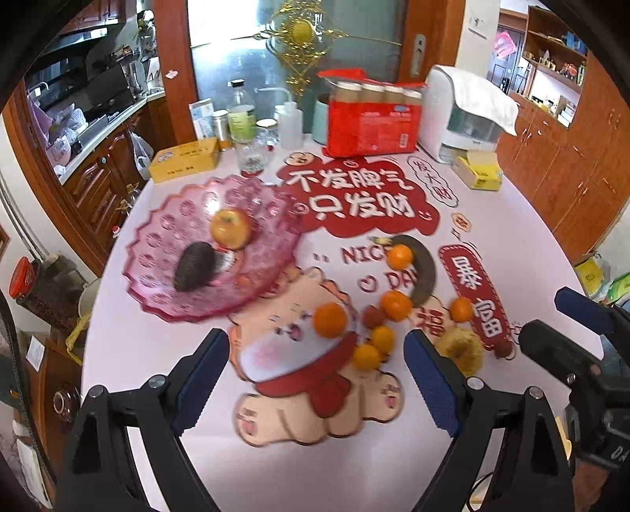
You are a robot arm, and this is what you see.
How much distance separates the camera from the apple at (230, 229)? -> 34.3 cm.
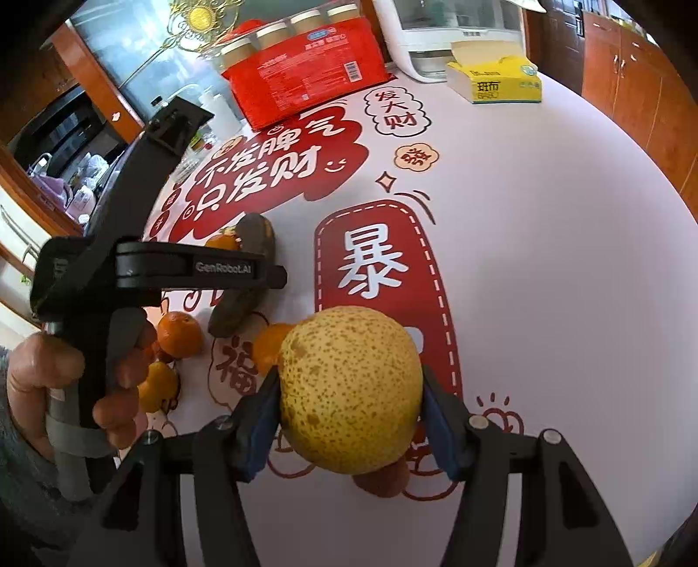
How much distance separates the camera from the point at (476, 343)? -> 15.7 cm.
